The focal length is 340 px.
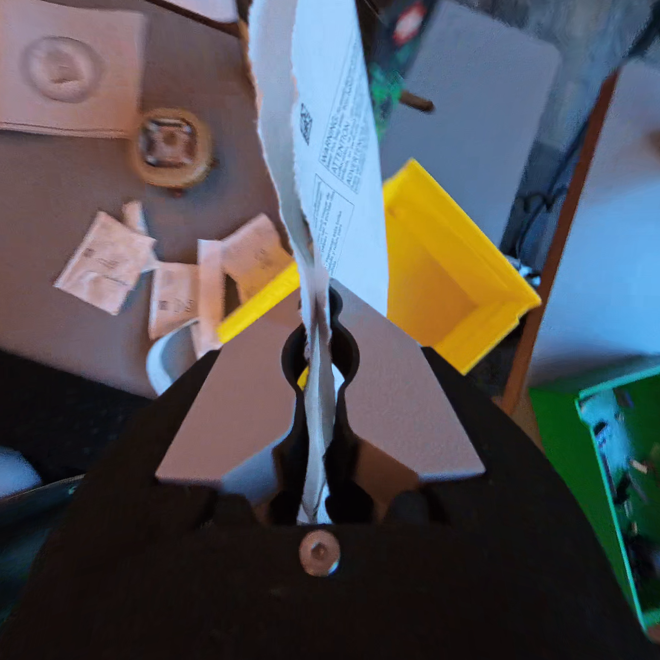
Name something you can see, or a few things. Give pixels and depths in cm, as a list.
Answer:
- table (27, 178): 42.5 cm
- white paper parts bag (328, 117): 10.7 cm
- yellow bin (487, 258): 39.0 cm

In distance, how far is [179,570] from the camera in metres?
0.05

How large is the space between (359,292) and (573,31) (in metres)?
1.85

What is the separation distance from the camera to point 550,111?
126.5 centimetres

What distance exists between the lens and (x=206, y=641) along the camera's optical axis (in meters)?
0.04

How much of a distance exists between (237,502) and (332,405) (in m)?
0.07

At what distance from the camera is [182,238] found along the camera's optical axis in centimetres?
44.3

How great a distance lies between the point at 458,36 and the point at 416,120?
14.6cm

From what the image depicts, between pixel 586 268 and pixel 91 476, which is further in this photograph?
pixel 586 268

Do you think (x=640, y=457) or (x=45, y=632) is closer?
(x=45, y=632)

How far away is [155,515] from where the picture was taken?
0.06m

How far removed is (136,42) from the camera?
44.0cm

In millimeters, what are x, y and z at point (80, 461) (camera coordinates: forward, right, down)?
(409, -295, 152)

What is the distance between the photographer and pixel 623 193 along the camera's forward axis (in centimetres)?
48.1

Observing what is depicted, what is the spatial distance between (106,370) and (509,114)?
0.66m

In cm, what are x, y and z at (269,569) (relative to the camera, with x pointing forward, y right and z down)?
(5.0, -0.9, 3.3)

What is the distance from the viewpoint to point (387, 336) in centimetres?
10.1

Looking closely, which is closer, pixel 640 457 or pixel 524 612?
pixel 524 612
